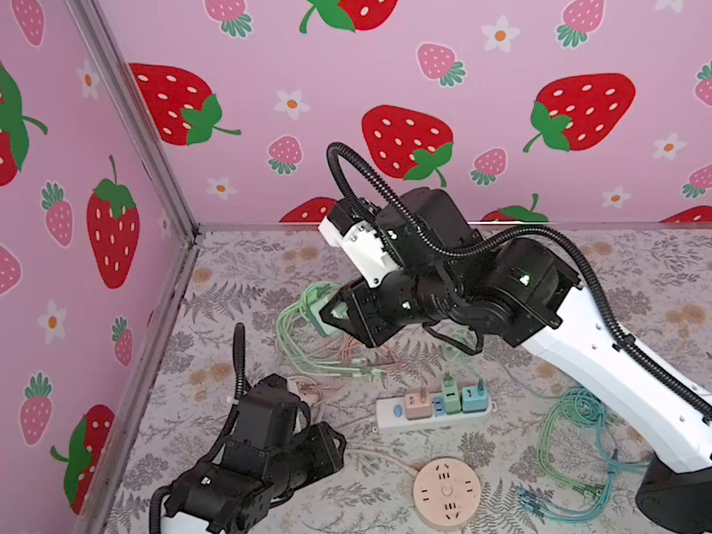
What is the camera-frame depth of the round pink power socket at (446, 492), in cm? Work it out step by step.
Edge pixels: (412, 492), (480, 492)
Actual size: about 10.1 cm
Apparent size = 480 - 412 = 68 px
Focal length: about 580 px
Distance = focal length * actual size / apparent size = 580 * 10.1 / 68 = 86.1 cm
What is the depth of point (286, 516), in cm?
86.1
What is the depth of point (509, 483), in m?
0.89
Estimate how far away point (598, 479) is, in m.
0.90
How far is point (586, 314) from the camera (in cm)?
48.2
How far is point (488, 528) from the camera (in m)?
0.85
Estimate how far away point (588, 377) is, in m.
0.49
